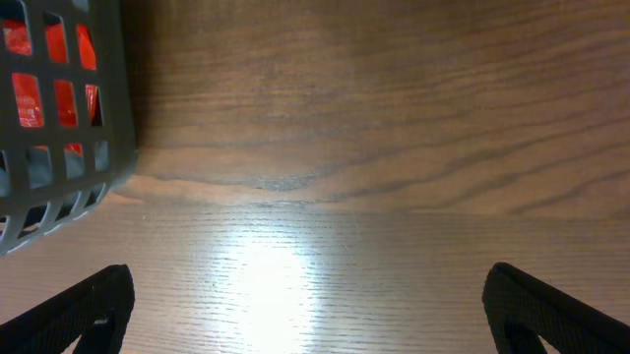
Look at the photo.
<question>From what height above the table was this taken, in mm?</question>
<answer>Around 236 mm.</answer>
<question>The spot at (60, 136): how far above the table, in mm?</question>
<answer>Around 79 mm.</answer>
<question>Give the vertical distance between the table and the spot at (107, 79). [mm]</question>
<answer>Around 30 mm.</answer>
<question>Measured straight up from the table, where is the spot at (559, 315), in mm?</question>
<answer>Around 171 mm.</answer>
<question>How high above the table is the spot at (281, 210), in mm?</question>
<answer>Around 0 mm.</answer>
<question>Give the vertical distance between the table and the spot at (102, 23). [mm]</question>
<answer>Around 29 mm.</answer>
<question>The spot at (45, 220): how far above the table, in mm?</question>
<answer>Around 92 mm.</answer>
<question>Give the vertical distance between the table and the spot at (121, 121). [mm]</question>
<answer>Around 18 mm.</answer>
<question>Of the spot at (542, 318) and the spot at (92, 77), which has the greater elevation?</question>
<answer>The spot at (542, 318).</answer>
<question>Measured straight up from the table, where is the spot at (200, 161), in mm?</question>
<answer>Around 0 mm.</answer>
